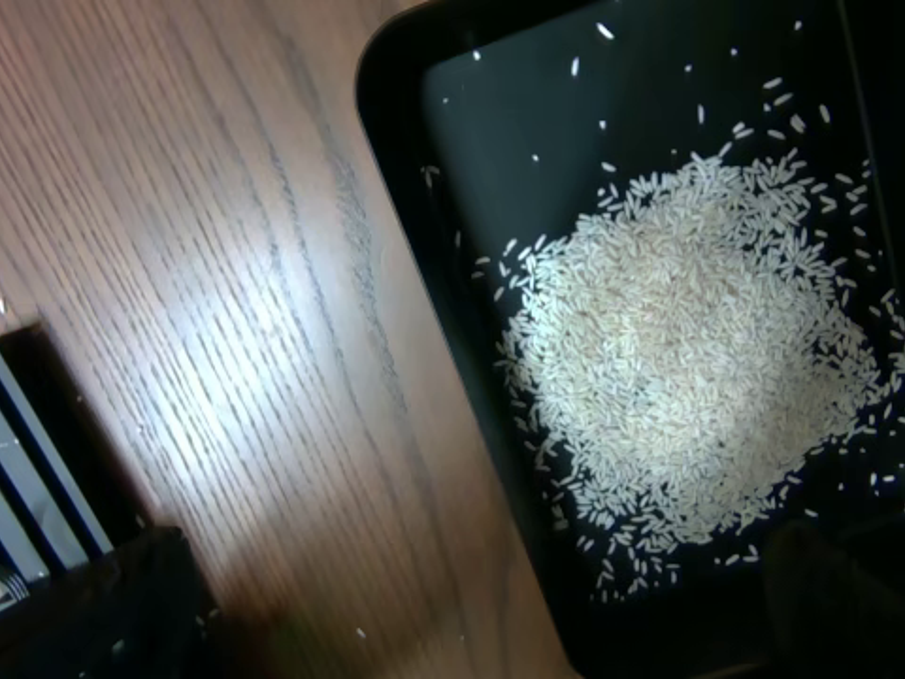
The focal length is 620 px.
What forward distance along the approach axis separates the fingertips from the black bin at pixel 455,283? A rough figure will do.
About 16 cm.
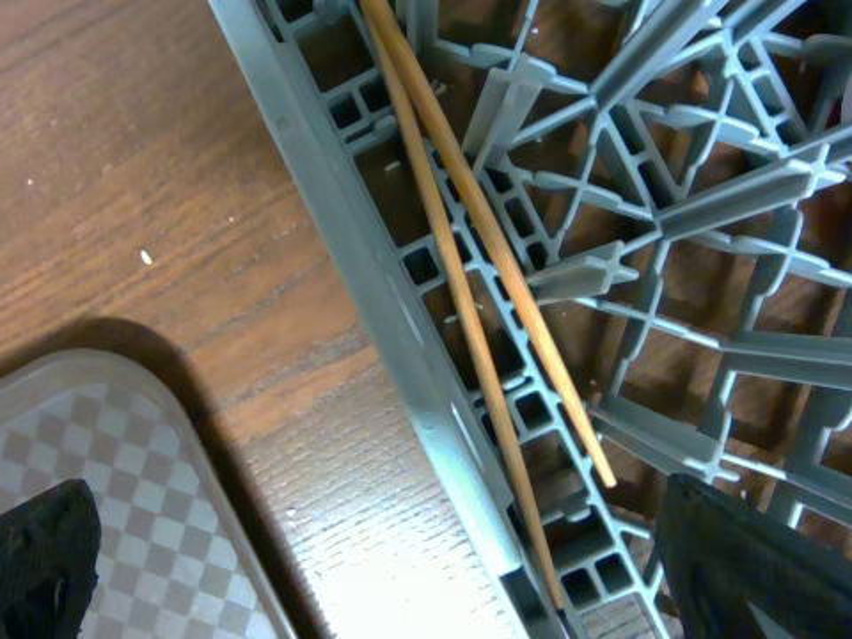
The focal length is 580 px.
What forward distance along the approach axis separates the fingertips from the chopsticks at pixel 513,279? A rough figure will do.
About 12 cm.
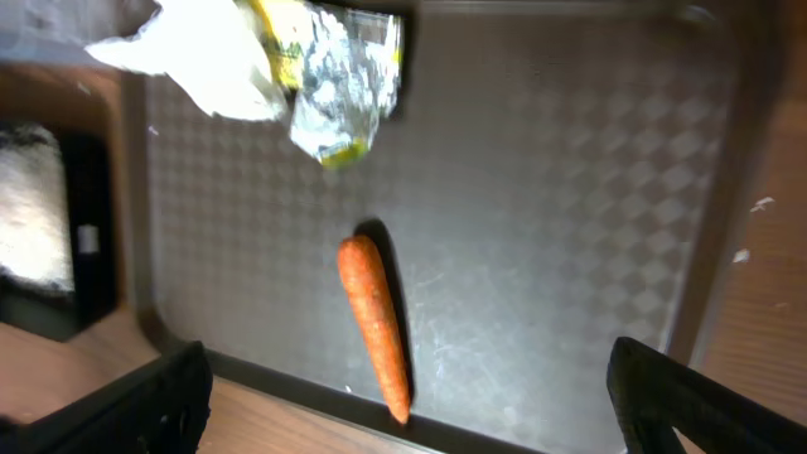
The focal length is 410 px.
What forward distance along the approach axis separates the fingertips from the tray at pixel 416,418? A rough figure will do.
About 14 cm.
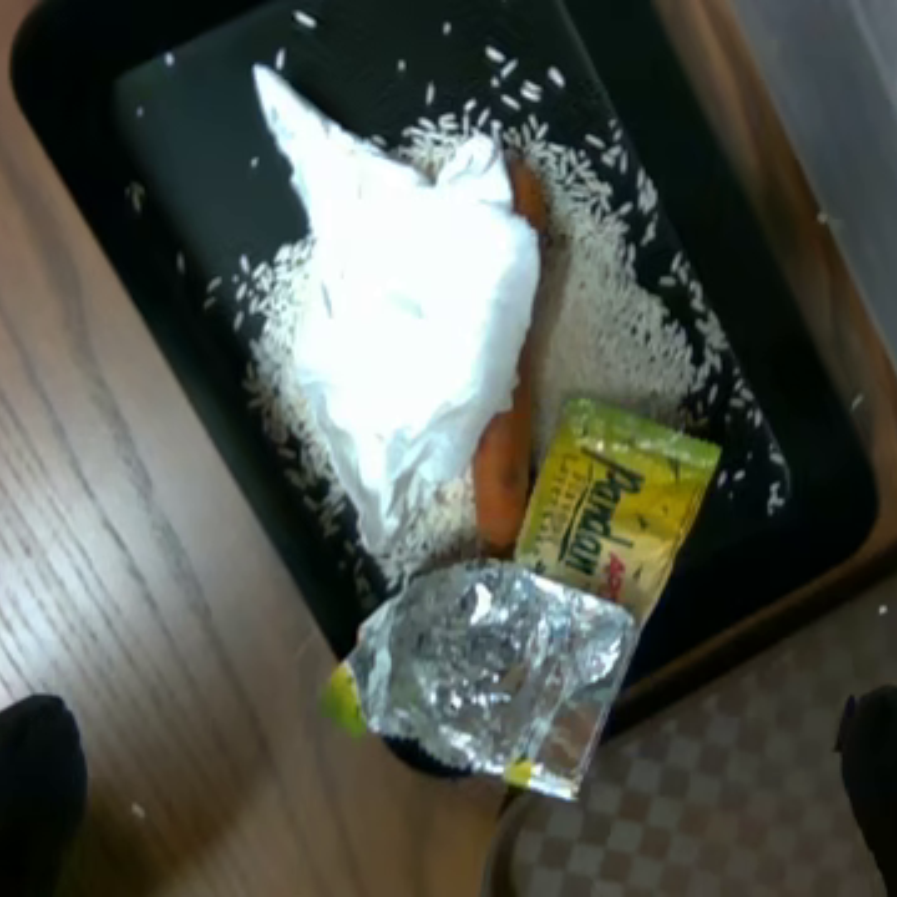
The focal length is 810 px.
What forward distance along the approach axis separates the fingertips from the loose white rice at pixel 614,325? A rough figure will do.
About 21 cm.
